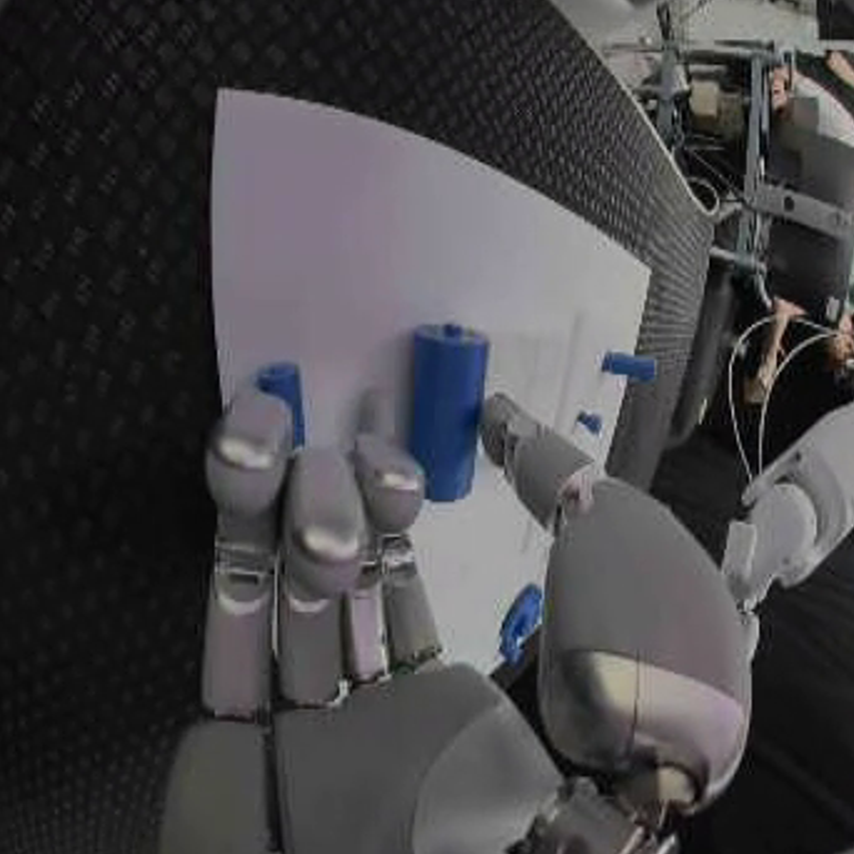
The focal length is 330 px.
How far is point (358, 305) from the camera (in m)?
0.12
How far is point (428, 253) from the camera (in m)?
0.13
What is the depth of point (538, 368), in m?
0.21
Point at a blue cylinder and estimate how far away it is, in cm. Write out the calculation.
Location: (448, 360)
Endpoints: (413, 412), (478, 414)
Size in pixels = sqrt((478 - 413)^2 + (414 - 412)^2) = 65 px
Actual size: about 2.8 cm
Distance from the camera = focal length * actual size / size in pixels = 330 * 2.8 / 65 = 14.2 cm
